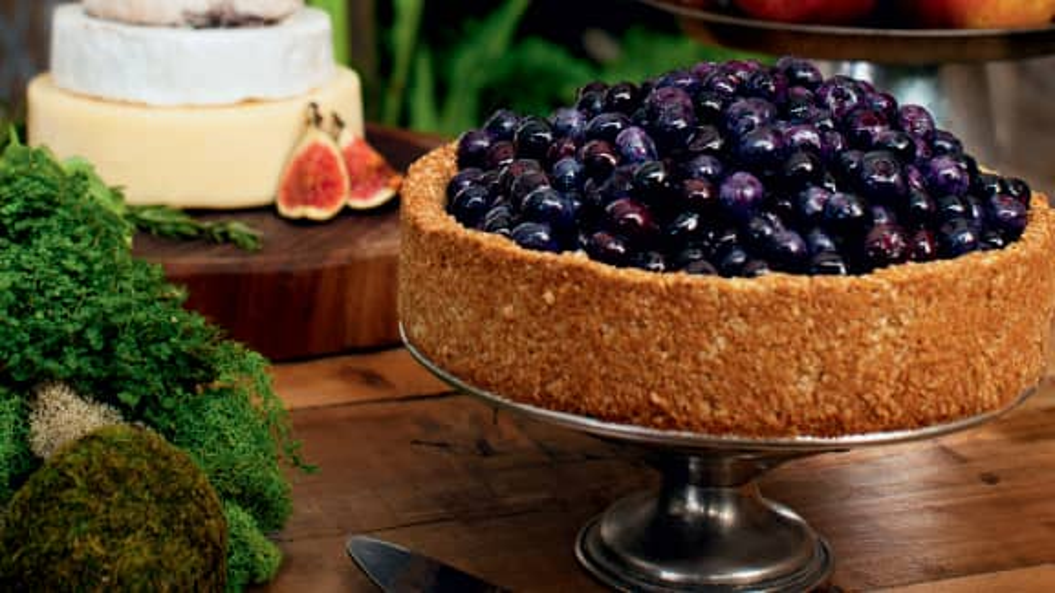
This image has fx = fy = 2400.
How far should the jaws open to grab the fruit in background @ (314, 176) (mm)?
35 millimeters
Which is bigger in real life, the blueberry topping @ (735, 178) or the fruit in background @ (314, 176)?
The blueberry topping
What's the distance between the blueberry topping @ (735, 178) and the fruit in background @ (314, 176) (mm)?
397 millimeters
